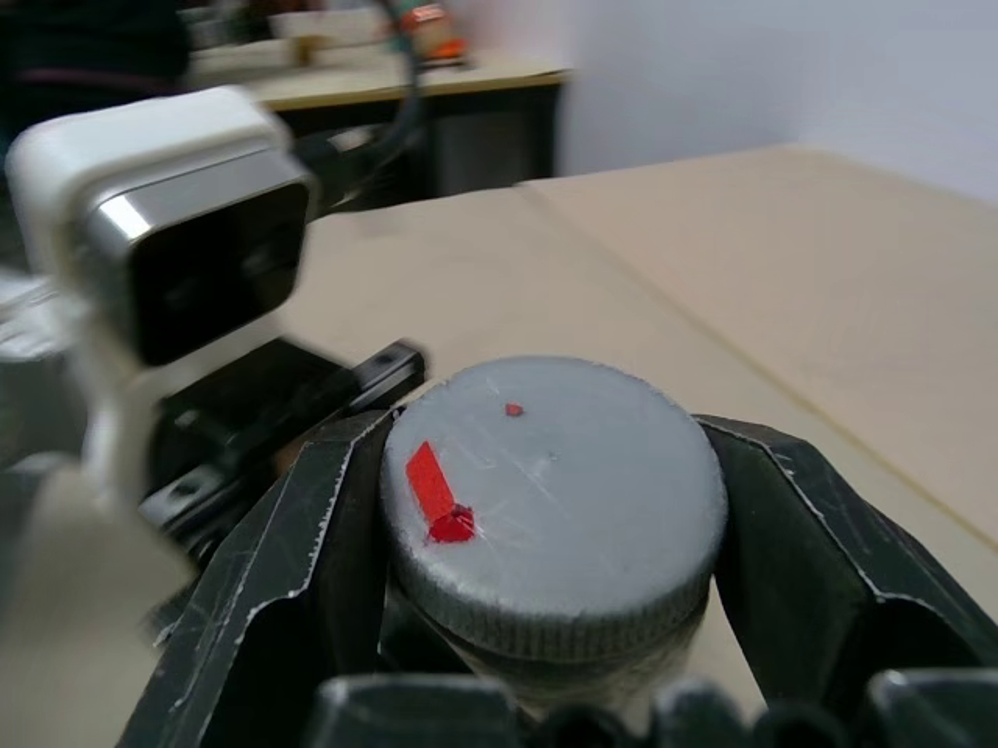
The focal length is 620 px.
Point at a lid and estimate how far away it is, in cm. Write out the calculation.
Location: (552, 491)
Edges: (384, 508), (725, 508)
Span in pixels = 725 - 384 = 341 px
Physical span ~ 4.5 cm
Depth = focal length * physical span / span in pixels = 620 * 4.5 / 341 = 8.2 cm
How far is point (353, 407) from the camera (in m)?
0.153
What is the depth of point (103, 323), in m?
0.124
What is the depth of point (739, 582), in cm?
8.2
